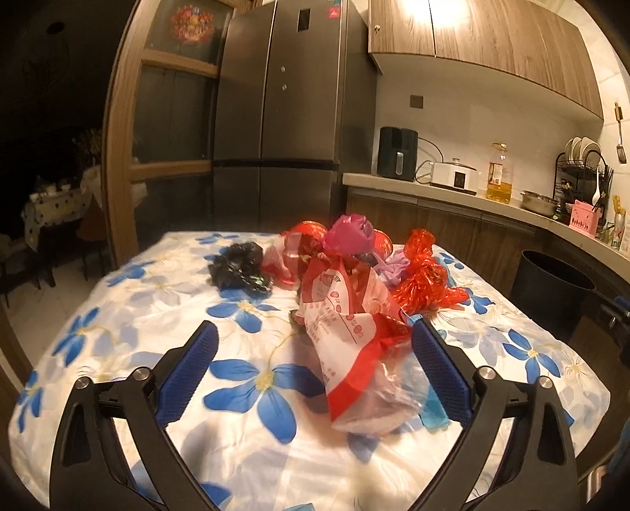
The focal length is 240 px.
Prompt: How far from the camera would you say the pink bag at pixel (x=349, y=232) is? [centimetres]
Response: I'd say 29.1 cm.

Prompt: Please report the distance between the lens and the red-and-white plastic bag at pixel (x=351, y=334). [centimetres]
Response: Approximately 14.9 cm.

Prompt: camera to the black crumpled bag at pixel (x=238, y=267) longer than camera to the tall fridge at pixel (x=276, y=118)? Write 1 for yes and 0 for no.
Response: 0

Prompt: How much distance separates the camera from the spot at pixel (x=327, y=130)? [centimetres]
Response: 88.2 cm from the camera.

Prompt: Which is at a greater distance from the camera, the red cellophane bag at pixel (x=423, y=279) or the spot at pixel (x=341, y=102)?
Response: The farther one is the spot at pixel (x=341, y=102).

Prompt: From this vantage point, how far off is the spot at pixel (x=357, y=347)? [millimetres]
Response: It's 149 mm away.

